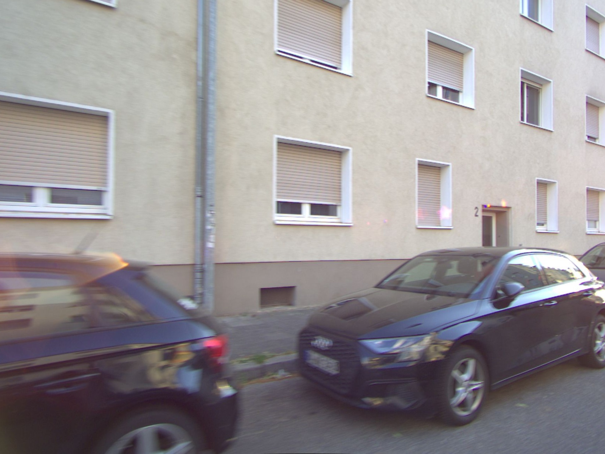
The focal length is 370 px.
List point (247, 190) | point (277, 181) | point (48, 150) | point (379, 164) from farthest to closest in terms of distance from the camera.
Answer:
point (379, 164) → point (277, 181) → point (247, 190) → point (48, 150)

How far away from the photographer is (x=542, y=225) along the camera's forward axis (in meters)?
12.1

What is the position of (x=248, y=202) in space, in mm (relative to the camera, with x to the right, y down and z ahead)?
(-961, -427, 6733)

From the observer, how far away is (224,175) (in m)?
6.53

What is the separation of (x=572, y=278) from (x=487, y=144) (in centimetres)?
655

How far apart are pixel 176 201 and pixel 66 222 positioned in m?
1.54

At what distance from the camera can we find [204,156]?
6256 millimetres

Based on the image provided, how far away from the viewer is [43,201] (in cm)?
554

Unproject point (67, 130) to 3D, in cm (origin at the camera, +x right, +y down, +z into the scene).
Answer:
(-350, -138, 563)

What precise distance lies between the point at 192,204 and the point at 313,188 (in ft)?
8.53

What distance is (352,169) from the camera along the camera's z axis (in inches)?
311

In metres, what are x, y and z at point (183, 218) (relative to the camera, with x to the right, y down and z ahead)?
(-1.96, -0.13, 6.20)

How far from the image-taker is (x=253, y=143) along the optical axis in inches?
268

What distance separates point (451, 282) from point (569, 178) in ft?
34.7

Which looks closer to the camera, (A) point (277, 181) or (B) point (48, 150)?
(B) point (48, 150)

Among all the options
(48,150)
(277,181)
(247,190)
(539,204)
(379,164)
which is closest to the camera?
(48,150)

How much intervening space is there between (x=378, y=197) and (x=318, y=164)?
1.54 metres

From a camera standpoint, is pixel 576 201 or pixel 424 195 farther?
pixel 576 201

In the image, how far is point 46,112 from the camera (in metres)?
5.56

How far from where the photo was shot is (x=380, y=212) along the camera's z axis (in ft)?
27.0

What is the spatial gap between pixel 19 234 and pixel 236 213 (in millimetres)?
3067

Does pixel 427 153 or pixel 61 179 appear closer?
pixel 61 179

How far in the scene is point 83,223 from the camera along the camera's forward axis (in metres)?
5.51
